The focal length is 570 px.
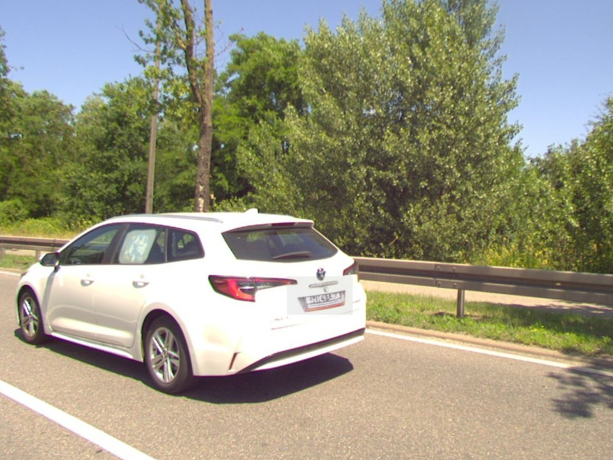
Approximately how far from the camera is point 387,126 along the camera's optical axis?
14728 mm

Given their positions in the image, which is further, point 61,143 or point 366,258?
point 61,143

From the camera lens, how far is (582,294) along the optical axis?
583cm

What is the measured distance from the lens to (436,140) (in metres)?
12.8

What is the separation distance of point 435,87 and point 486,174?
301 cm

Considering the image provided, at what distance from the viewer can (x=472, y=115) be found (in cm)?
1334

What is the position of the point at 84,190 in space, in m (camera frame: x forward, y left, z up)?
(35.08, 13.39, 2.37)

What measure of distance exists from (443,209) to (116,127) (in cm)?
2605

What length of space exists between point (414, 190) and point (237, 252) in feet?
31.5

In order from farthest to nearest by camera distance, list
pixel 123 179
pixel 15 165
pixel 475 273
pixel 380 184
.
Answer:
pixel 15 165 → pixel 123 179 → pixel 380 184 → pixel 475 273

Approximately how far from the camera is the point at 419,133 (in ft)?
43.6

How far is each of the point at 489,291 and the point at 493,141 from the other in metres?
7.54

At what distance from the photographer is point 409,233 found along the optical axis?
14193 millimetres

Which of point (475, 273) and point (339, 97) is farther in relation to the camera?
point (339, 97)

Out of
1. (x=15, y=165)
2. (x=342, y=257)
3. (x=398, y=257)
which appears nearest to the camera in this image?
(x=342, y=257)

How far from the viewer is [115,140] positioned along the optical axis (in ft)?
115

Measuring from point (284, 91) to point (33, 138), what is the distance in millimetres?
24893

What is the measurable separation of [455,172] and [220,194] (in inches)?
615

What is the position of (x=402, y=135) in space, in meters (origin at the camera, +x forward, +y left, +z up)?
(13.17, -2.29, 2.17)

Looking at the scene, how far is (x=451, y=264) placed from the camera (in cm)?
674

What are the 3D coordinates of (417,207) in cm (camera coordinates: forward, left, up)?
(1339, -268, 52)

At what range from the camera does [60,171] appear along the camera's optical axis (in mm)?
43831

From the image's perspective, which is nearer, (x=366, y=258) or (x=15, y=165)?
(x=366, y=258)
